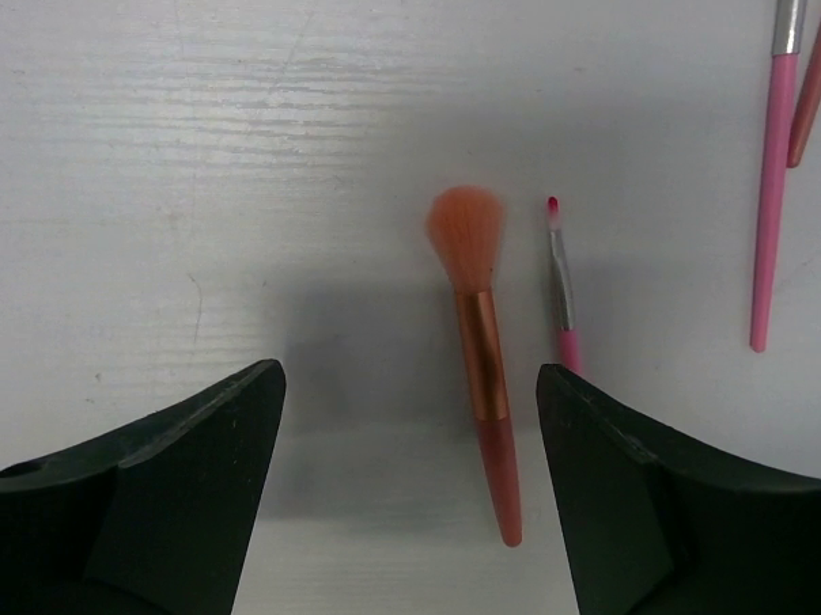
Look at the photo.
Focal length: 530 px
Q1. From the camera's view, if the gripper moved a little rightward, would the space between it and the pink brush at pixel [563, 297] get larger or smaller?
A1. smaller

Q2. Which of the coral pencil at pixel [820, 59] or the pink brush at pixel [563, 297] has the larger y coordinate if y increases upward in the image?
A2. the coral pencil

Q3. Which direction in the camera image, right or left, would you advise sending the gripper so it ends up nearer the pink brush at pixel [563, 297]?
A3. right

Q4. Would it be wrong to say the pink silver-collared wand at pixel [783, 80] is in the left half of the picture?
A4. yes

